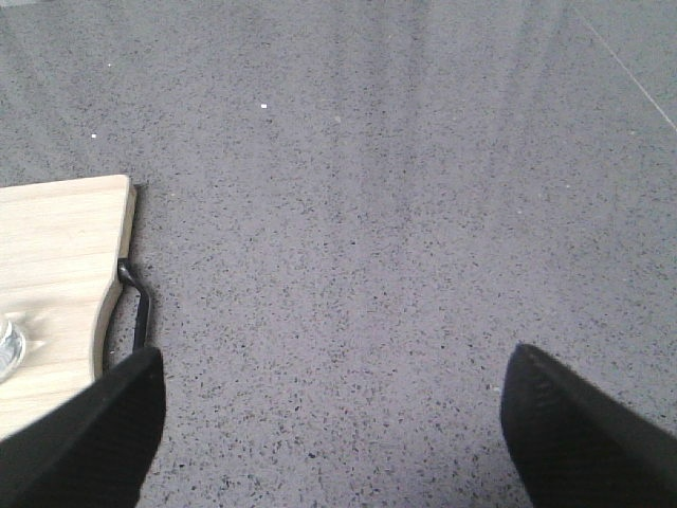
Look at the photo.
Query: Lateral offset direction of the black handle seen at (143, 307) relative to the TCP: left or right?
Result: My answer: left.
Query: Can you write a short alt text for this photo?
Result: A mostly empty speckled grey surface with part of a pale wooden board at the left and dark gripper fingers at the bottom.
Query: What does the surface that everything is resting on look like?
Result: It is a smooth grey surface covered in fine dark speckles.
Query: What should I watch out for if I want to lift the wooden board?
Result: Take the shiny item off the top first so that it doesn't slide off.
